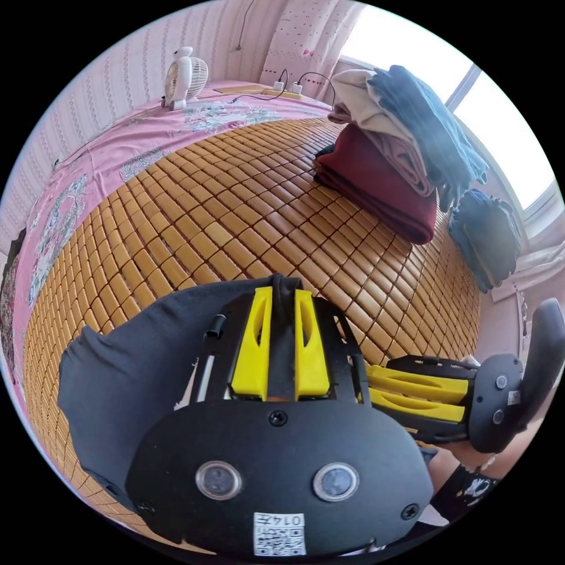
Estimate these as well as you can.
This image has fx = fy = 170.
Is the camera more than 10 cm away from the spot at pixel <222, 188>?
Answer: Yes
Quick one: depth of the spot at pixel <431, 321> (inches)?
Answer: 9.5 in
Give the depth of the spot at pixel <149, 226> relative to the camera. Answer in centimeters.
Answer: 19.7 cm
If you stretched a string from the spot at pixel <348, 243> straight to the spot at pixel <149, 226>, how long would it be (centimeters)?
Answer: 31.9 cm
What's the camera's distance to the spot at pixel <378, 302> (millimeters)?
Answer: 230 mm
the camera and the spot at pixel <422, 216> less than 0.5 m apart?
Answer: Yes
